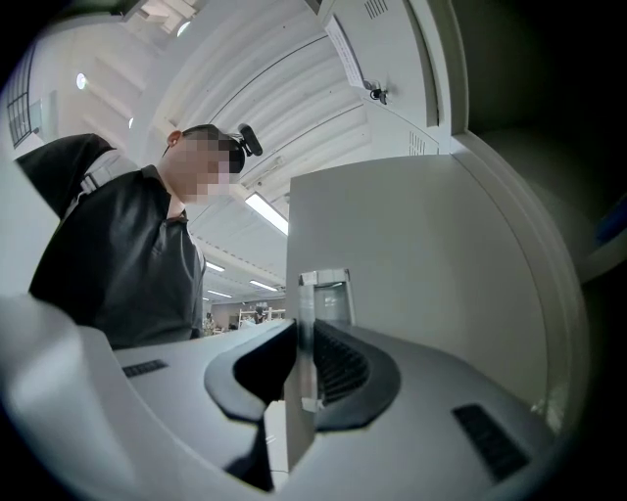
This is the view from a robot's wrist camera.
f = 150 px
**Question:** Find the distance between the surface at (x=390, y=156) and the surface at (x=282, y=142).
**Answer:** Somewhere around 1.49 metres.

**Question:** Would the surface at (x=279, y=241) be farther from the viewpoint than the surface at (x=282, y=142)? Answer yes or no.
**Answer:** yes

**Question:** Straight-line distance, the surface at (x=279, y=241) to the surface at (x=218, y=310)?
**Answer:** Around 3.60 metres.

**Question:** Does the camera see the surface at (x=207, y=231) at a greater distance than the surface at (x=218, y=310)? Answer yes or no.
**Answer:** no

